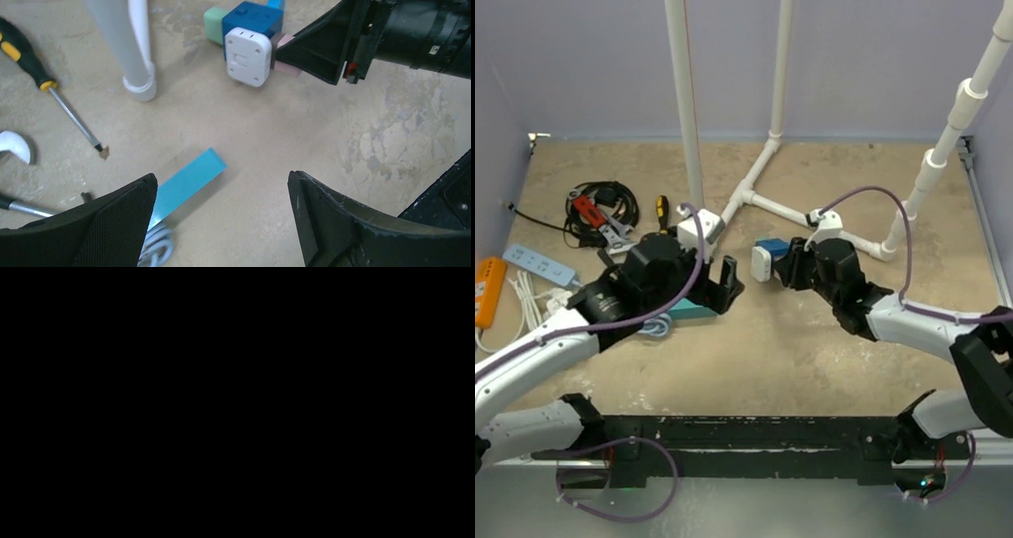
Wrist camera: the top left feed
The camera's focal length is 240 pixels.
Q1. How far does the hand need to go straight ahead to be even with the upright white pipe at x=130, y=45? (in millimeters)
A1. around 106 millimeters

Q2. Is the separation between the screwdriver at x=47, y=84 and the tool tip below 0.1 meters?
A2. no

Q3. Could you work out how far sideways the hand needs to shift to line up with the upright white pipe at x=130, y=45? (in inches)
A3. left by 3.2 inches

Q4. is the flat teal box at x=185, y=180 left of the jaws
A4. yes

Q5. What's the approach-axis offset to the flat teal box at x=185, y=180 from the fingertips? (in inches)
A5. around 2.3 inches

